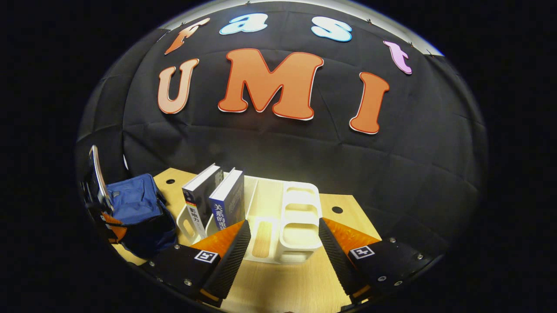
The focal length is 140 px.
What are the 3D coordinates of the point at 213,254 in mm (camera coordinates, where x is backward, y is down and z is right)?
(-65, 72, -44)

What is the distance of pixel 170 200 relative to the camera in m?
0.423

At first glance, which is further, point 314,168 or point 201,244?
point 314,168

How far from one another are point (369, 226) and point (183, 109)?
0.925 meters

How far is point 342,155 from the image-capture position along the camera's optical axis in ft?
1.645

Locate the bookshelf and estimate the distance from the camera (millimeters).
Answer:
(298, 221), 262 millimeters

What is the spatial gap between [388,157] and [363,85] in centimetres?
36.9

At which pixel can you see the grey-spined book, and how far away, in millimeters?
(200, 200), 231 millimeters

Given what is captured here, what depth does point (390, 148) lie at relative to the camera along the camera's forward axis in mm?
470

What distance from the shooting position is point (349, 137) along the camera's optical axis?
464 mm

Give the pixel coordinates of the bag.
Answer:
[135, 202]

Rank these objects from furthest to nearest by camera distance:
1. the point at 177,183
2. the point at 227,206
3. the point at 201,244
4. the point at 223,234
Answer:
the point at 177,183 > the point at 227,206 > the point at 223,234 > the point at 201,244

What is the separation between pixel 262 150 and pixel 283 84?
0.273 m

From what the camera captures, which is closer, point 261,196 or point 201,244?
point 201,244

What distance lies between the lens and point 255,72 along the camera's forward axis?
0.362 metres

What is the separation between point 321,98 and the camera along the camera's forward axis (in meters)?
0.401

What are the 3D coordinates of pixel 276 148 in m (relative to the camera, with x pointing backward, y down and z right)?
(-0.503, -0.048, -0.008)

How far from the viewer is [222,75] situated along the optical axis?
37.4 cm

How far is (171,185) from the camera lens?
20.30 inches

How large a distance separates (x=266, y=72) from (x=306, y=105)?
178mm

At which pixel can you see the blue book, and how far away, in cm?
(228, 202), 23.0 cm
